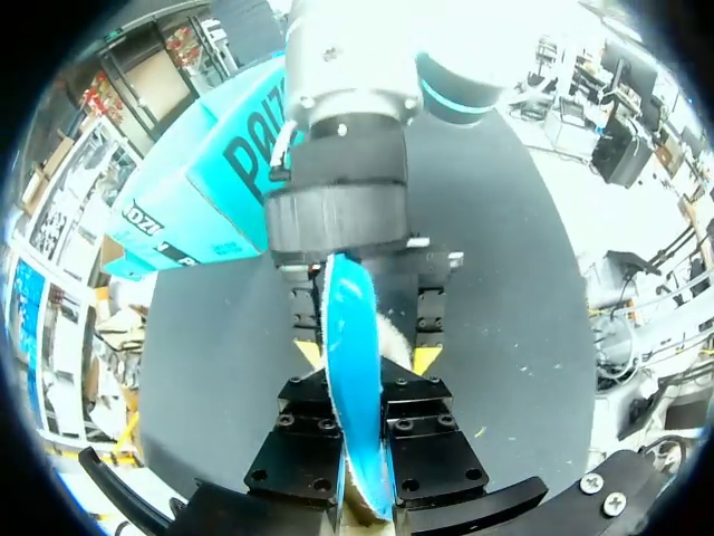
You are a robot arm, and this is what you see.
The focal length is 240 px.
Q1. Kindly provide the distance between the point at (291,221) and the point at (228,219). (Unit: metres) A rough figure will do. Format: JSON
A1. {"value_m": 0.16}

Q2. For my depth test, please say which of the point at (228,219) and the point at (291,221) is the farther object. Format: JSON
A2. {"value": "point at (228,219)"}

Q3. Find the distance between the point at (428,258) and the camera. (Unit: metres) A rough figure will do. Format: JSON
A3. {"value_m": 0.14}

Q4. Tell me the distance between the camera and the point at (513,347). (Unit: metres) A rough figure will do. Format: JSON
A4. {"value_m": 0.19}

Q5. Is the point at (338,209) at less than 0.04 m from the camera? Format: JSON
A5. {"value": false}

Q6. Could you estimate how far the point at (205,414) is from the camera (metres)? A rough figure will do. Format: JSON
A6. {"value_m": 0.20}

